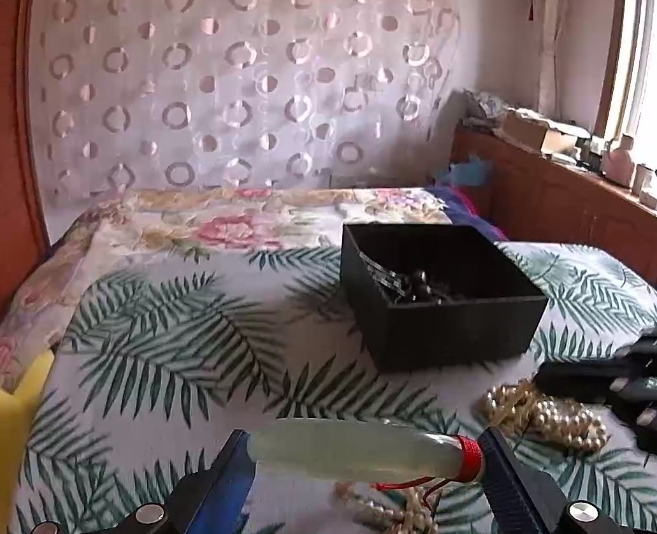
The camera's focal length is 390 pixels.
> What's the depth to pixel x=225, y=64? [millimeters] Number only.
1783
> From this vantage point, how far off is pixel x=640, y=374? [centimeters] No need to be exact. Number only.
14
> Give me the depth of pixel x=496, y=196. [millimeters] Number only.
1935
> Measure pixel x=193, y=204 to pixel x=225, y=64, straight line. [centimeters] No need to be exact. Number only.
94
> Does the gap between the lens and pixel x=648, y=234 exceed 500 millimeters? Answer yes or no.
Yes
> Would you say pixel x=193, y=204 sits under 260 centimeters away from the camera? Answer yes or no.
Yes
